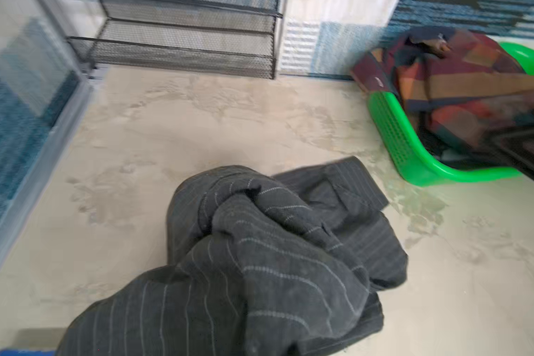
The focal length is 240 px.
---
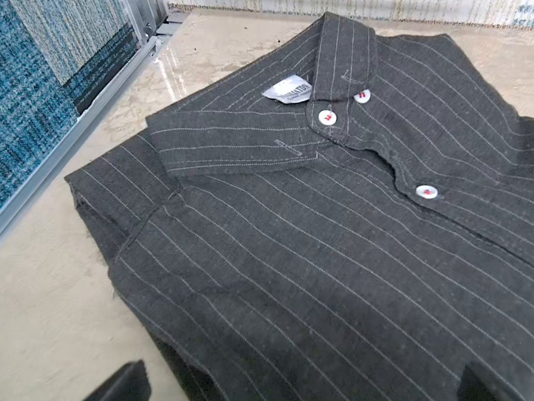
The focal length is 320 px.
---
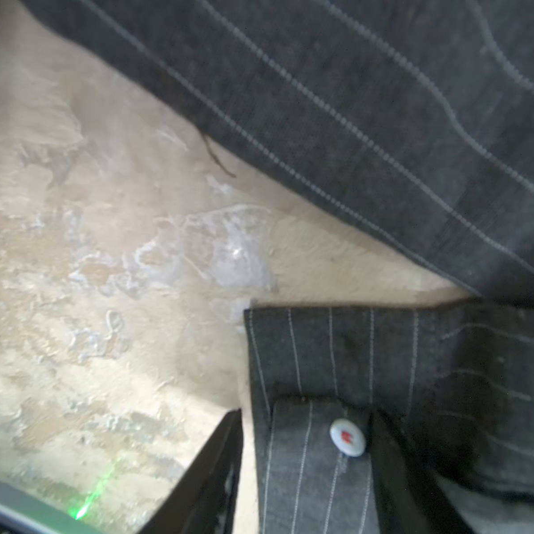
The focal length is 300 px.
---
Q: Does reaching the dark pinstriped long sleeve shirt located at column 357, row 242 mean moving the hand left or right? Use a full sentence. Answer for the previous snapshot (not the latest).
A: The side of the gripper that the dark pinstriped long sleeve shirt located at column 357, row 242 is on is the right.
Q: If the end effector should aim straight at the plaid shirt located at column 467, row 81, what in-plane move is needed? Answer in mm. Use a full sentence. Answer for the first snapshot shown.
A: The gripper is lined up with the plaid shirt located at column 467, row 81 once it moves 313 millimeters to the right and 29 millimeters up.
